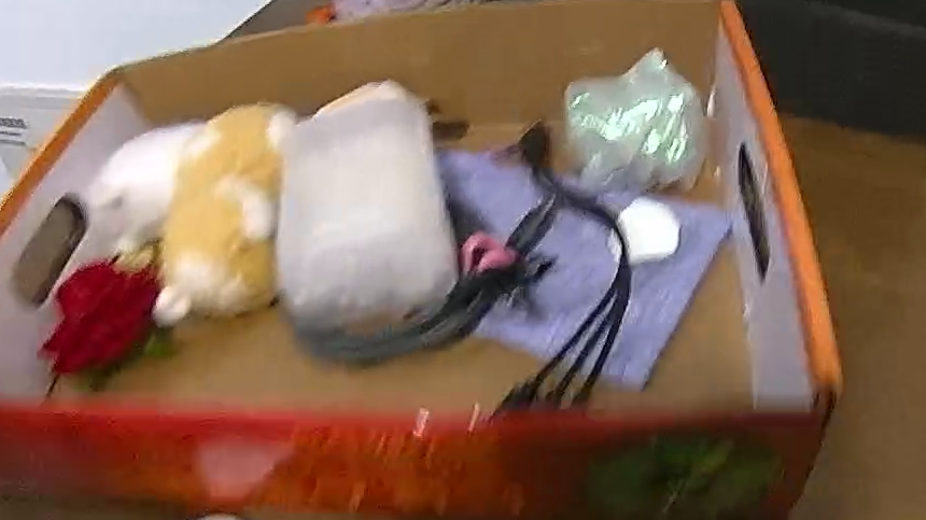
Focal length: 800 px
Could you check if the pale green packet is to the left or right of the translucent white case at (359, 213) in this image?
right
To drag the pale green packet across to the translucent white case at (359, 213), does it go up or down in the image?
down
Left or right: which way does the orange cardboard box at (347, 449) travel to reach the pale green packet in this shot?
right
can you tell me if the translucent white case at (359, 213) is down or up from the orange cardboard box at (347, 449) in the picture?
up
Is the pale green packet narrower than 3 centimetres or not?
No.
